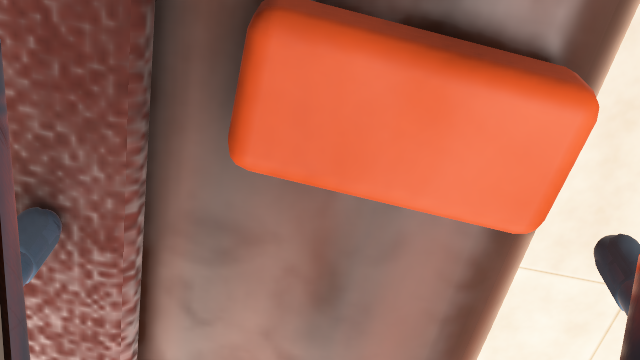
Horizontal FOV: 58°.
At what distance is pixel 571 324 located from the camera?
132.9 cm

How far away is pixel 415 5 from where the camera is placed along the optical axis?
173 millimetres

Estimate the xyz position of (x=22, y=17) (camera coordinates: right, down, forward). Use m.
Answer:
(-0.081, -0.044, 0.159)

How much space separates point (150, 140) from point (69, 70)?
0.041 meters

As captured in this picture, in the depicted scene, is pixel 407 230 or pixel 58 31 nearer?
pixel 58 31

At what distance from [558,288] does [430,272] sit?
118.2 cm

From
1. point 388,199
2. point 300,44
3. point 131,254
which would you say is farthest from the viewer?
point 131,254

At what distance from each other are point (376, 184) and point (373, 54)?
38mm

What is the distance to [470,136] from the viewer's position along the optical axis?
0.160m

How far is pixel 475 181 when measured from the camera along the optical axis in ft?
0.548

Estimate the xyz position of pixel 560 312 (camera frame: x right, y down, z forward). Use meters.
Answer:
(0.543, 0.299, 1.313)

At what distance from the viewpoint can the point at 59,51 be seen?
6.42 inches

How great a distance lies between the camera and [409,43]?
0.154 metres

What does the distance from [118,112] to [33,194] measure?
44 mm

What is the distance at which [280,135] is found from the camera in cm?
16.3

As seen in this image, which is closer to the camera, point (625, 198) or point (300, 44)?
point (300, 44)

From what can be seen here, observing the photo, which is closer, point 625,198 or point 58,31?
point 58,31

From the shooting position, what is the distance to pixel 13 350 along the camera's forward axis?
4.5cm

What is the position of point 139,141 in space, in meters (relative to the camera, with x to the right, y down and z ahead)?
(-0.056, -0.012, 0.180)

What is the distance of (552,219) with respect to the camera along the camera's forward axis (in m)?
1.195

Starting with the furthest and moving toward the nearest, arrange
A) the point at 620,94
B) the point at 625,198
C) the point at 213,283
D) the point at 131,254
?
the point at 625,198, the point at 620,94, the point at 213,283, the point at 131,254

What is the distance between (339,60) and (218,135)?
63 millimetres

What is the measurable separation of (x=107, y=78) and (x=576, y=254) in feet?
4.073
